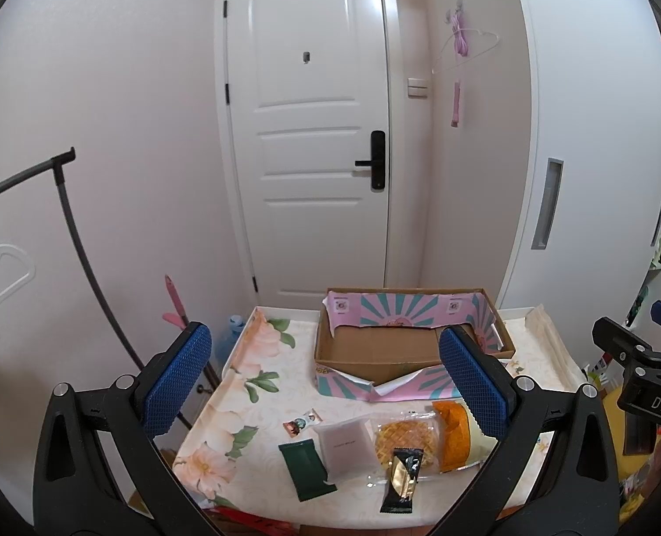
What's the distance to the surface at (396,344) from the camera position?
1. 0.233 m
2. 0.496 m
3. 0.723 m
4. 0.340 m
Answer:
2
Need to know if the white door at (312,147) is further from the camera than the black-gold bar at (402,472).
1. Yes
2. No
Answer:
1
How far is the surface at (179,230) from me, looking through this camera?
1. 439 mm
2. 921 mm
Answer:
2
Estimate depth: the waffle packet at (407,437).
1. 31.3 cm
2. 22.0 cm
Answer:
1
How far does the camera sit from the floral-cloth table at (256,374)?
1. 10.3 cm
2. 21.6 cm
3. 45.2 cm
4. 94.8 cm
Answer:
3
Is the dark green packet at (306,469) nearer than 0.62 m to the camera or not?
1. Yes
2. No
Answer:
1
